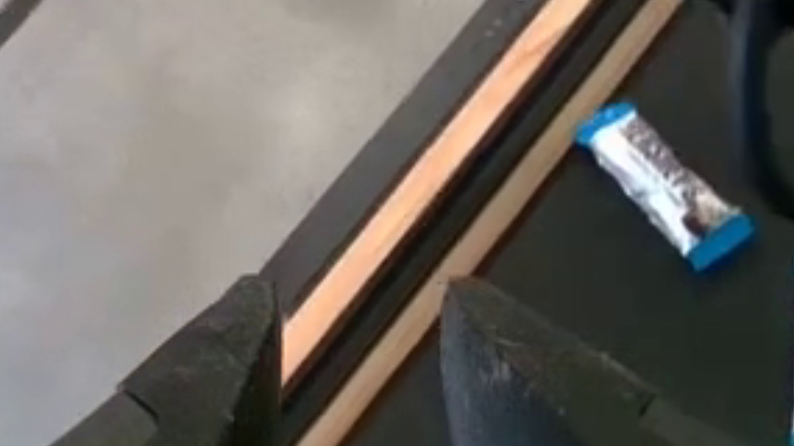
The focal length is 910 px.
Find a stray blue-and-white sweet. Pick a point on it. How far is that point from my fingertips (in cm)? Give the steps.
Where the fingertips would meet: at (371, 324), depth ≈ 11.0 cm
Stray blue-and-white sweet: at (706, 227), depth ≈ 41.4 cm
Ahead = object depth - fingertip depth = 41.4 - 11.0 = 30.4 cm
Right of the fingertips ≈ 18.3 cm
Down from the fingertips ≈ 0.9 cm
Distance = √(ahead² + right² + down²) = √(30.4² + 18.3² + 0.9²) = 35.5 cm
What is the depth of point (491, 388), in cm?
8.6
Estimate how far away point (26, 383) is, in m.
1.521
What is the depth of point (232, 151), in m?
1.571
